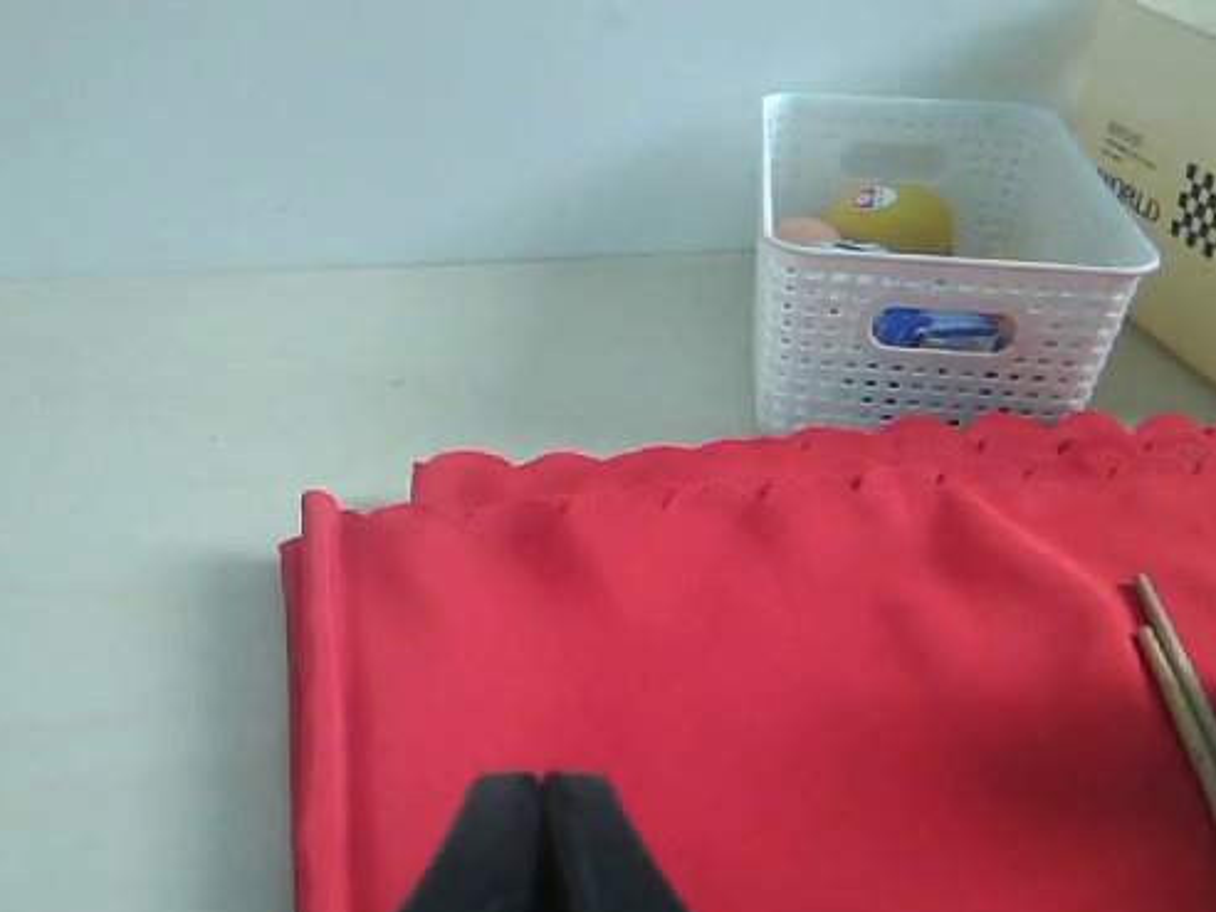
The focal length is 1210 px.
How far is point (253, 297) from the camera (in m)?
0.628
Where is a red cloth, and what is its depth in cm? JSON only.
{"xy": [853, 680], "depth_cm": 39.1}
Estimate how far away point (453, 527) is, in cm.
44.6
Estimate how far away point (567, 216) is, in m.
0.660
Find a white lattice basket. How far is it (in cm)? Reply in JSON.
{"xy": [1019, 186], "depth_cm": 63.2}
